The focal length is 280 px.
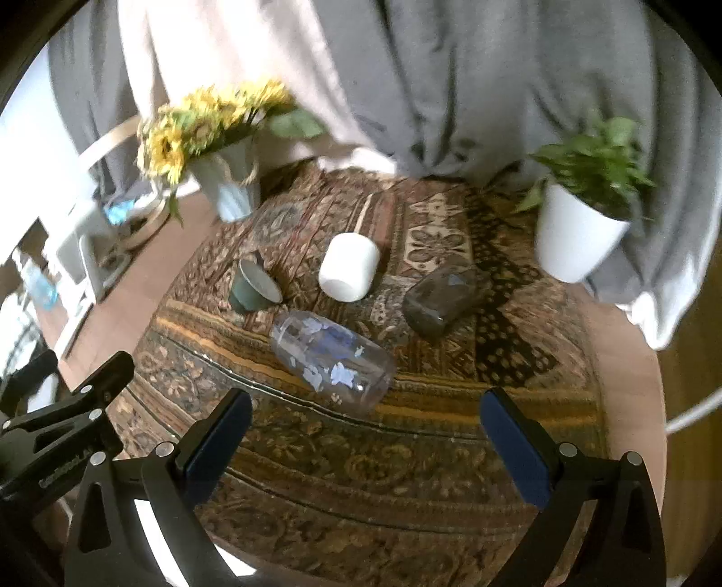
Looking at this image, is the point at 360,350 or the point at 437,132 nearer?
the point at 360,350

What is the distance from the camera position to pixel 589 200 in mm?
268

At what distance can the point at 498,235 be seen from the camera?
42.8 cm

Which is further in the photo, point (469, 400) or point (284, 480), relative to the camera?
point (469, 400)

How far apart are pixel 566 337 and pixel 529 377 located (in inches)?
3.75

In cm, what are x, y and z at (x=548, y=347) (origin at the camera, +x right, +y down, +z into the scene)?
(23.6, 4.9, 30.0)

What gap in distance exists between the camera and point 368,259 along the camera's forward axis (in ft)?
1.09

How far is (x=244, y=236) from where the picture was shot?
1.499 ft

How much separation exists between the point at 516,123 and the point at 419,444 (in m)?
0.44

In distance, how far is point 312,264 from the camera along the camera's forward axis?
0.40 meters

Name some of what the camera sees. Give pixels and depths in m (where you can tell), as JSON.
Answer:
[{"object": "white cup", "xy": [349, 266], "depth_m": 0.321}, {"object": "small green cup", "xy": [253, 286], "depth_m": 0.306}, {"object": "smoky dark glass", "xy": [442, 295]}, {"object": "white potted plant", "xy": [578, 235], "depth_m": 0.285}]

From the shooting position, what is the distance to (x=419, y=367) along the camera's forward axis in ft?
0.98

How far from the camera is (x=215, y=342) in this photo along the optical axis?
32.7 cm

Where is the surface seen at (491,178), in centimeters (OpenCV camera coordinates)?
(22.0, -22.8, 41.1)

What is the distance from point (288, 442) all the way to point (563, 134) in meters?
0.61

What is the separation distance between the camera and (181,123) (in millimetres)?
278

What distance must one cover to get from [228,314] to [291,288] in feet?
0.32

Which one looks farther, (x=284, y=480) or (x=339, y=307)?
(x=339, y=307)
